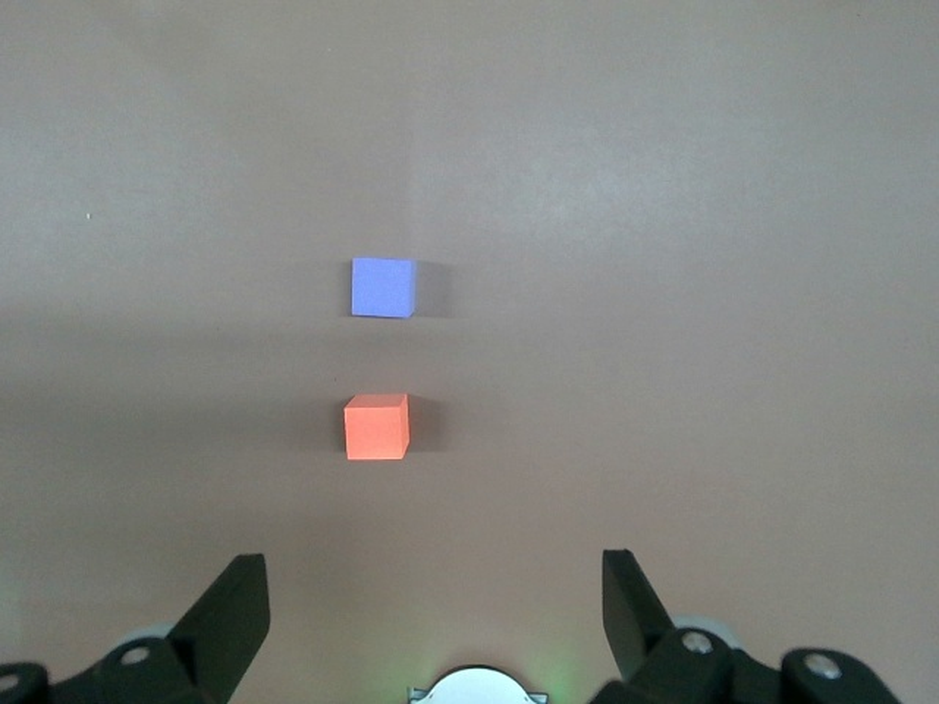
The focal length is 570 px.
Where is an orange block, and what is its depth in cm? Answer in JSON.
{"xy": [376, 417], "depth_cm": 62.2}
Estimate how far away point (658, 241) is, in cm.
63.5
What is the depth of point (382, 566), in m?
0.72
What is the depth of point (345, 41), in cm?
60.2
